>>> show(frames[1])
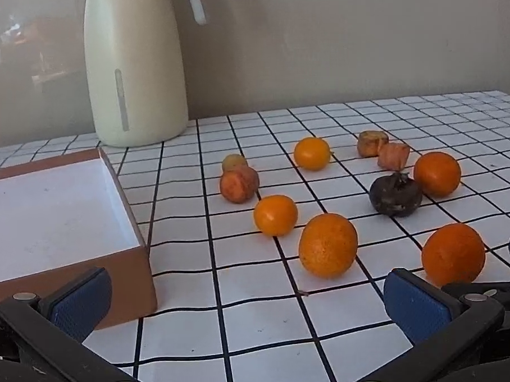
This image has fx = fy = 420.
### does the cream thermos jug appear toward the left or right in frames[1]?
left

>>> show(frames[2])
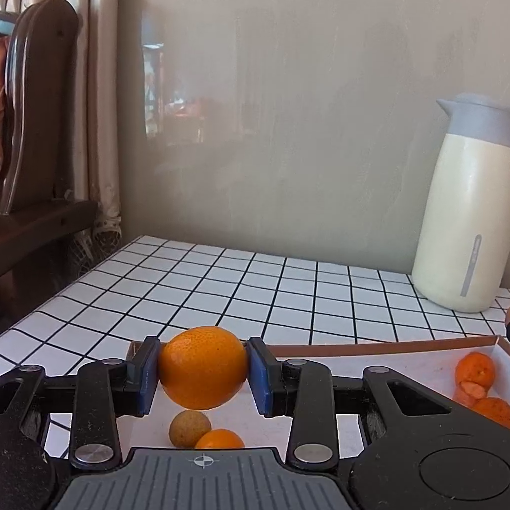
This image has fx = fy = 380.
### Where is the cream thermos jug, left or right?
right

